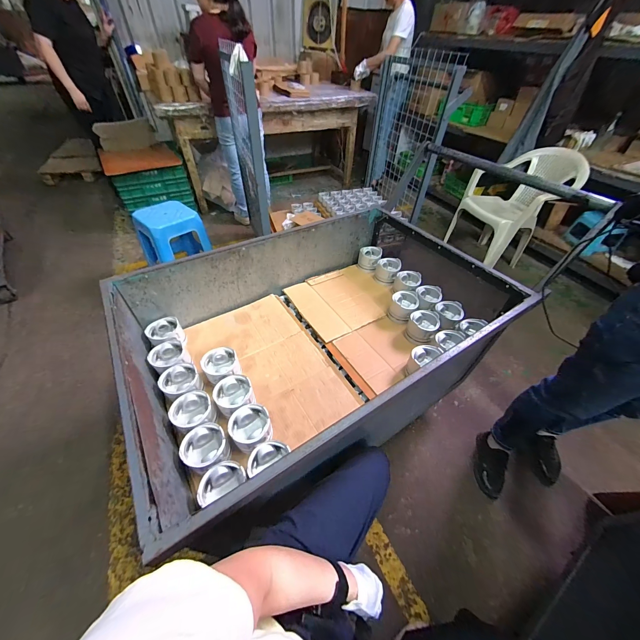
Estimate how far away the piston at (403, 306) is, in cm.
109.5
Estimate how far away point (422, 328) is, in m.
0.980
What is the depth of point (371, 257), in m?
1.292
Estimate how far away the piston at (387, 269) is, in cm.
126.5
